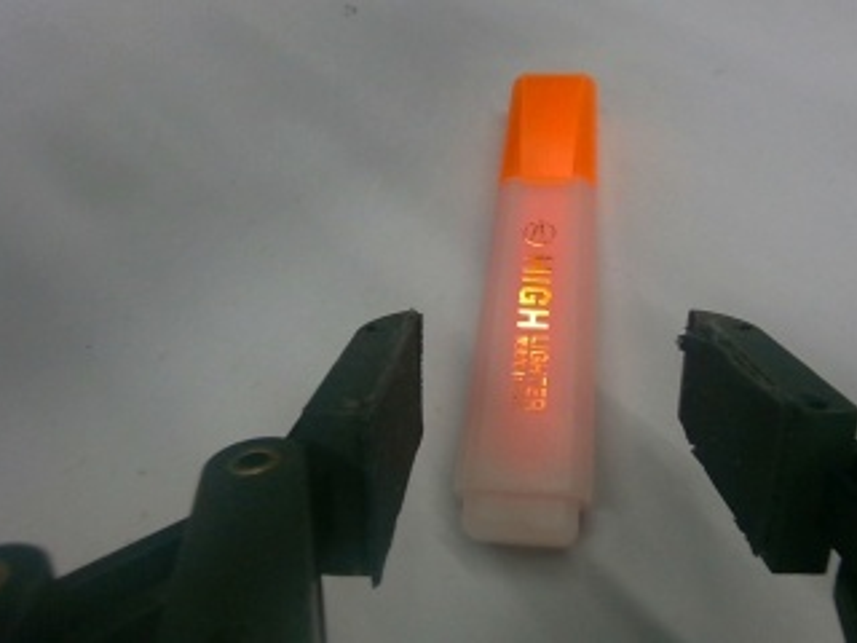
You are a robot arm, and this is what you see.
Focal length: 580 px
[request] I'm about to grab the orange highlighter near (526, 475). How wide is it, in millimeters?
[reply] 23 millimeters
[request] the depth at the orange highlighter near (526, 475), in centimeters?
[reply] 10.0 centimeters
